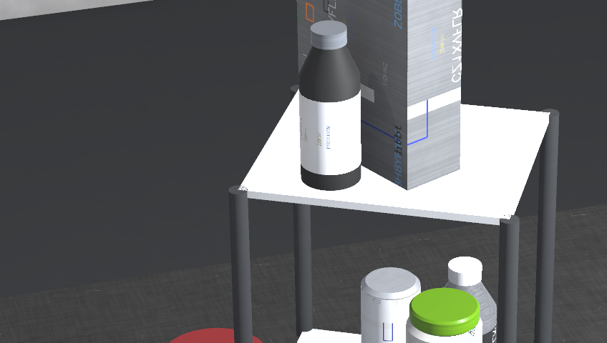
Question: Can you tell how far the bottle at column 329, row 111 is from the camera, in cm?
Answer: The bottle at column 329, row 111 sits about 196cm away.

Question: More than 100cm between the camera and point column 491, row 175?
Answer: yes

Question: Has the jar at column 444, row 317 got more than 90cm of space between it and the camera?
Answer: yes

Question: Work out which of point column 351, row 336 and point column 336, row 40 is closer to the camera.
Answer: Point column 336, row 40.

Question: How far is point column 433, row 291 from where the picture was taken, in cm?
Answer: 208cm or so.

Question: State how much farther from the camera point column 280, row 301 is than point column 263, row 179. Report lengths in cm.
Answer: The gap is 33cm.

